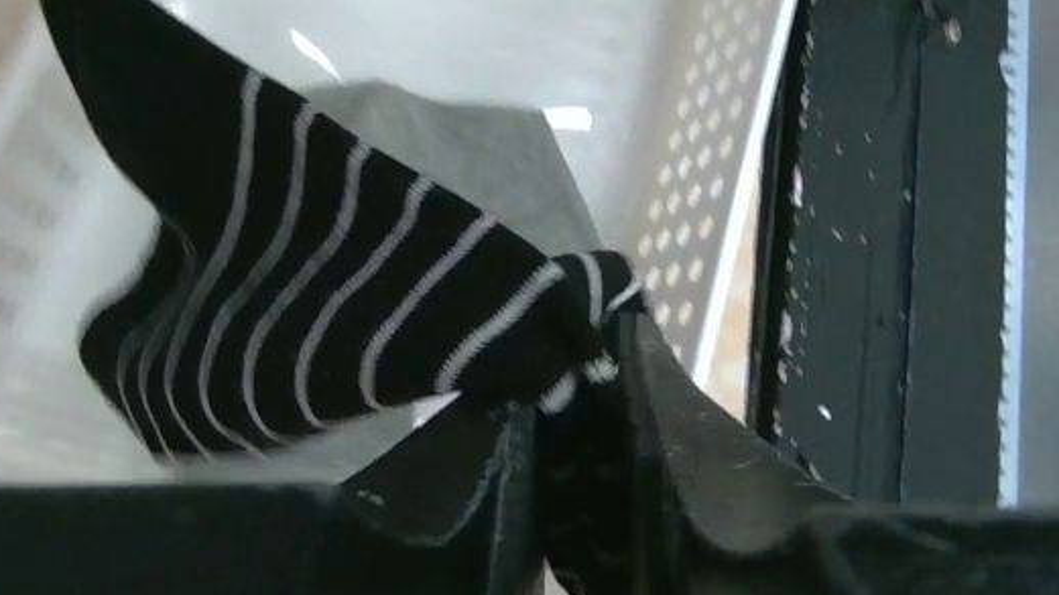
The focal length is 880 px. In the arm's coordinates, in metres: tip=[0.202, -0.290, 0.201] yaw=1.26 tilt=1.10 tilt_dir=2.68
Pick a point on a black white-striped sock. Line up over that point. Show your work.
Black white-striped sock: pixel (322, 289)
Spot straight below the gripper: (439, 380)
Offset right in the image ≈ -0.043 m
Offset up in the image ≈ 0.007 m
Image right, in the arm's axes = (cos(yaw), sin(yaw)) = (cos(1.26), sin(1.26)) = (0.306, 0.952)
Image up, in the arm's axes = (-sin(yaw), cos(yaw)) = (-0.952, 0.306)
Move = offset right × image right + offset up × image up = -0.043 × (0.306, 0.952) + 0.007 × (-0.952, 0.306) = (-0.020, -0.039) m
Target = tip + move = (0.202, -0.290) + (-0.020, -0.039) = (0.182, -0.329) m
Distance to move = √((-0.020)² + (-0.039)²) = 0.044 m
Lined up before the move (within 0.02 m)? 0.044 ≥ 0.02, so no
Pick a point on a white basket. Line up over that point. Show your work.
White basket: pixel (728, 43)
Spot straight below the gripper: (439, 380)
Offset right in the image ≈ 0.096 m
Offset up in the image ≈ 0.123 m
Image right, in the arm's axes = (cos(yaw), sin(yaw)) = (cos(1.26), sin(1.26)) = (0.306, 0.952)
Image up, in the arm's axes = (-sin(yaw), cos(yaw)) = (-0.952, 0.306)
Move = offset right × image right + offset up × image up = 0.096 × (0.306, 0.952) + 0.123 × (-0.952, 0.306) = (-0.088, 0.129) m
Target = tip + move = (0.202, -0.290) + (-0.088, 0.129) = (0.114, -0.161) m
Distance to move = √((-0.088)² + 0.129²) = 0.156 m
Lined up before the move (within 0.02 m)? 0.156 ≥ 0.02, so no
